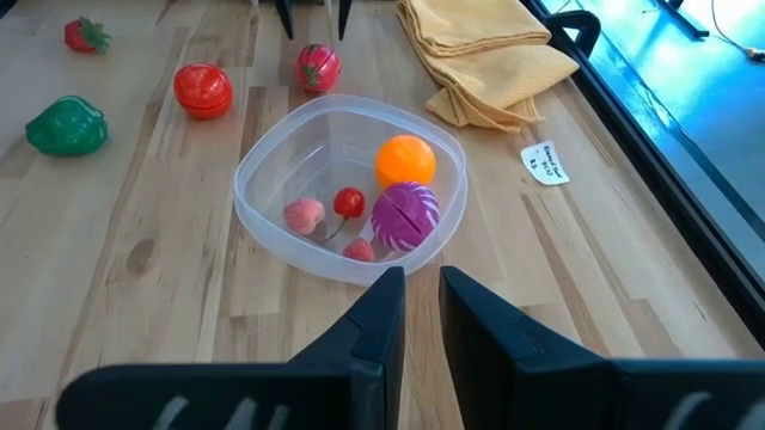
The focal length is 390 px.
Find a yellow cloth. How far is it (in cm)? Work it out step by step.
Position in the image: (479, 40)
Edge pixels: (426, 66), (576, 66)
Size in pixels = 576 - 426 = 150 px
Real size ≈ 19.6 cm
Distance from the camera = focal length * real size / size in pixels = 390 * 19.6 / 150 = 51.0 cm
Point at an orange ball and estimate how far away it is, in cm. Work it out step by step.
Position in the image: (404, 163)
Edge pixels: (376, 163), (434, 158)
Size in pixels = sqrt((434 - 376)^2 + (163 - 158)^2) = 58 px
Real size ≈ 5.1 cm
Distance from the camera = focal length * real size / size in pixels = 390 * 5.1 / 58 = 34.3 cm
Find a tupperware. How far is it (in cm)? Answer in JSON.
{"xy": [308, 159], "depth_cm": 38.6}
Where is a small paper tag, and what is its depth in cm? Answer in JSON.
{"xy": [538, 155], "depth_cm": 41.6}
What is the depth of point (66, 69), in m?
0.443
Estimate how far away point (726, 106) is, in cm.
242.0
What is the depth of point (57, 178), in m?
0.346
